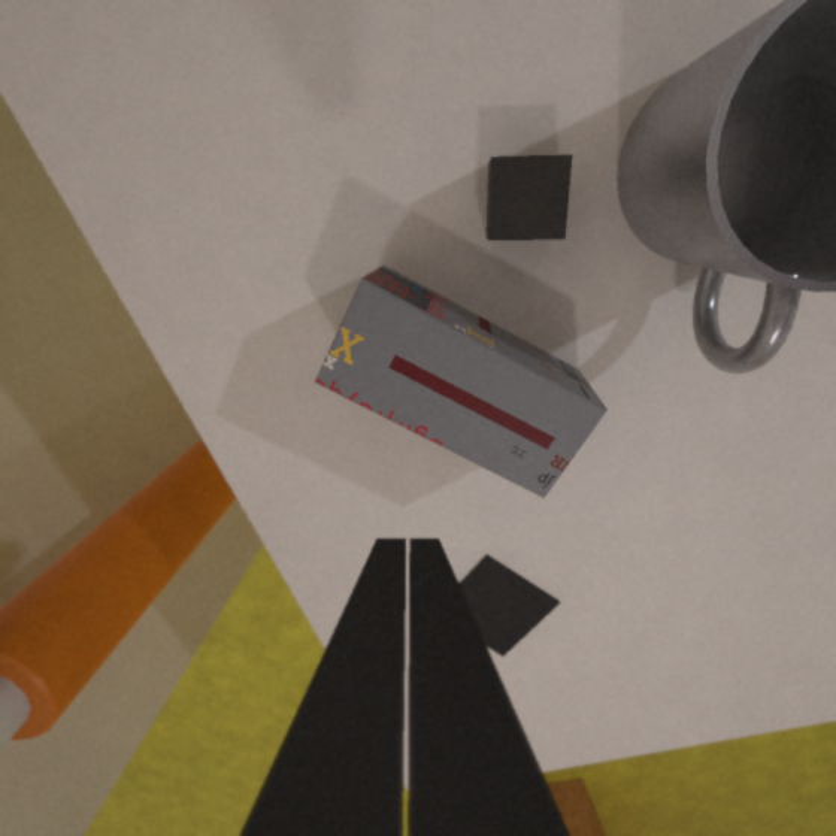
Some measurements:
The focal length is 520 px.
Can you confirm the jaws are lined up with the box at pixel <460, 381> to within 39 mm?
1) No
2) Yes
2
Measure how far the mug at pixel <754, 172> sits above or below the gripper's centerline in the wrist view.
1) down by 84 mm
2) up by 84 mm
2
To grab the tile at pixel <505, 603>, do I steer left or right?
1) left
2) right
2
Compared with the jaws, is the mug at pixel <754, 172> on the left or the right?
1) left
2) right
2
